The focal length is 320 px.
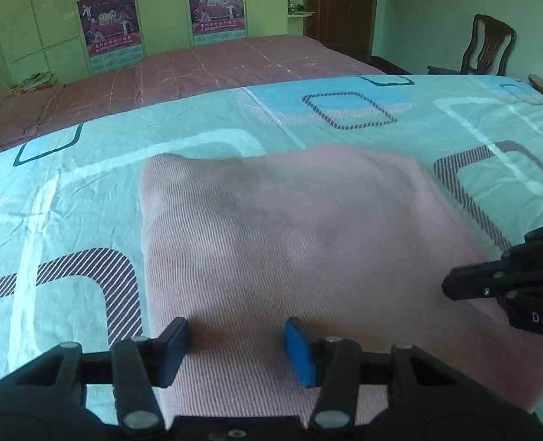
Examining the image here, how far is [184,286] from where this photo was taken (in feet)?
0.543

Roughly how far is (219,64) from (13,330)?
139.2cm

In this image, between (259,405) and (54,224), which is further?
(54,224)

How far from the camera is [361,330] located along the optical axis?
6.46 inches

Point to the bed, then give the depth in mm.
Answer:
[28, 225], 256 mm

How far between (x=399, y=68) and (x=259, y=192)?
11.043 ft

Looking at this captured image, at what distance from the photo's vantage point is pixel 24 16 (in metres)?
1.377

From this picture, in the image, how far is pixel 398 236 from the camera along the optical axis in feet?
0.716

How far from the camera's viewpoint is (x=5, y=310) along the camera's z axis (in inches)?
7.41

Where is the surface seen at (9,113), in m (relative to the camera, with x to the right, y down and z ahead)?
(-1.281, -0.584, 1.160)

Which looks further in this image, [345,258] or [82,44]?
[82,44]

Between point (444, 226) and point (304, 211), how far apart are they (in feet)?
0.382

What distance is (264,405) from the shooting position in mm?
125

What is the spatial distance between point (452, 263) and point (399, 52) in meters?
3.387

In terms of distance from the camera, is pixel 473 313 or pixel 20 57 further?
pixel 20 57

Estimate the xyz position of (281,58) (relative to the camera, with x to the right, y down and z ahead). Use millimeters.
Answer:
(57, -728, 1329)

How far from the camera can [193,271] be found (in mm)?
171

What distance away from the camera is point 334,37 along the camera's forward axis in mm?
2839
